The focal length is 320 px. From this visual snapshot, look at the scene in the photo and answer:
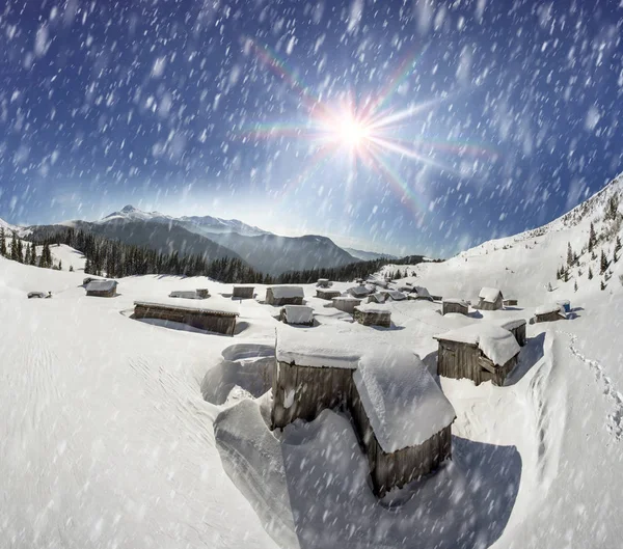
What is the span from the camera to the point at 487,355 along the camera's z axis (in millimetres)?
14359

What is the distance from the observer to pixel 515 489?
8.08 meters

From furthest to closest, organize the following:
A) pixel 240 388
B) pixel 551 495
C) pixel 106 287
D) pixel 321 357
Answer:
pixel 106 287 > pixel 240 388 > pixel 321 357 > pixel 551 495

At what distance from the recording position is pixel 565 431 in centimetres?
844

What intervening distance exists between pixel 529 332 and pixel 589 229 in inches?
2360

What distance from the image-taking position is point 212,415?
9875mm

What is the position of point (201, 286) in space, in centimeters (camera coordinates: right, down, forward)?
(-1940, 221, 5706)

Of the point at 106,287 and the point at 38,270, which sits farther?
the point at 38,270

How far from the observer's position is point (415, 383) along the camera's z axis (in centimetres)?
928

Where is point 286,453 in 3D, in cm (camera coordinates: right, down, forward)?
(-66, 463, 834)

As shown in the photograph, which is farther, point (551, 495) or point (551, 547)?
point (551, 495)

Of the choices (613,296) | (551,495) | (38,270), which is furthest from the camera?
(38,270)

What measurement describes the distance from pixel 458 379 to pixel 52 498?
51.5 ft

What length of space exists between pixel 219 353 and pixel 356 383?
350 inches

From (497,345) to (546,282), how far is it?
56.2 metres

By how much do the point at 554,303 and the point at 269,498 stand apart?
2969 centimetres

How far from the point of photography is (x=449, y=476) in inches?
350

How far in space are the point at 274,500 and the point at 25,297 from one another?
1407 inches

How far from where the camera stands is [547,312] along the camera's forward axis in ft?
84.9

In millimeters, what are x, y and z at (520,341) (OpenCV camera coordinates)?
(11984, 3866, 18453)

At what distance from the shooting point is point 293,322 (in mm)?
31375

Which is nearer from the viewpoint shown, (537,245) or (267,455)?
(267,455)

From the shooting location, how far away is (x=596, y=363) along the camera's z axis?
11.8 metres
